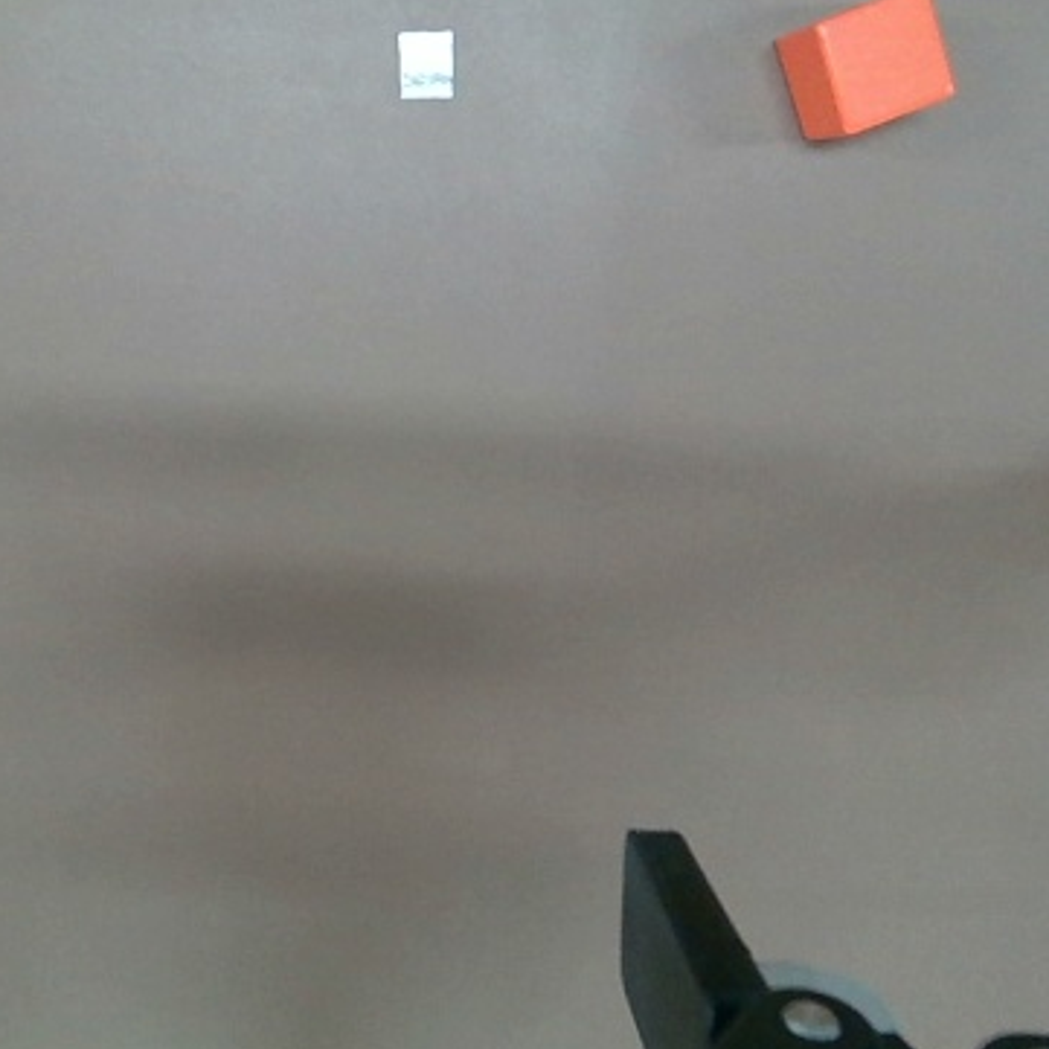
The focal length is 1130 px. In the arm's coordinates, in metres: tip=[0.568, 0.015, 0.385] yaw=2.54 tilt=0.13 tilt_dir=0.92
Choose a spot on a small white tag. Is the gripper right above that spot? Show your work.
Small white tag: at (425, 53)
Going straight down, the gripper lands at: (350, 381)
Error right in the image ≈ 0.038 m
Error up in the image ≈ 0.153 m
Image right, in the arm's axes = (cos(yaw), sin(yaw)) = (cos(2.54), sin(2.54)) = (-0.824, 0.566)
Image up, in the arm's axes = (-sin(yaw), cos(yaw)) = (-0.566, -0.824)
Move = error right · image right + error up · image up = 0.038 · (-0.824, 0.566) + 0.153 · (-0.566, -0.824) = (-0.118, -0.105) m
New position = tip + move = (0.568, 0.015) + (-0.118, -0.105) = (0.450, -0.090) m
Distance to move = √((-0.118)² + (-0.105)²) = 0.158 m
Lined up (within 0.02 m)? 0.158 ≥ 0.02, so no
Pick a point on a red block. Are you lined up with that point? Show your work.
Red block: at (870, 65)
Going straight down, the gripper lands at: (350, 381)
Error right in the image ≈ 0.226 m
Error up in the image ≈ 0.141 m
Image right, in the arm's axes = (cos(yaw), sin(yaw)) = (cos(2.54), sin(2.54)) = (-0.824, 0.566)
Image up, in the arm's axes = (-sin(yaw), cos(yaw)) = (-0.566, -0.824)
Move = error right · image right + error up · image up = 0.226 · (-0.824, 0.566) + 0.141 · (-0.566, -0.824) = (-0.266, 0.012) m
New position = tip + move = (0.568, 0.015) + (-0.266, 0.012) = (0.302, 0.027) m
Distance to move = √((-0.266)² + 0.012²) = 0.266 m
Lined up (within 0.02 m)? 0.266 ≥ 0.02, so no
